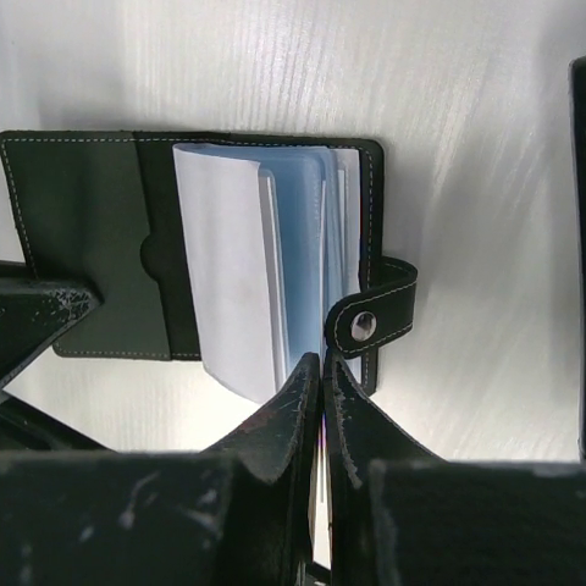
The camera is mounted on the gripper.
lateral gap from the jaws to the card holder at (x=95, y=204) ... Left: 4 in.
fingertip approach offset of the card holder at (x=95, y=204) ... 3 in.
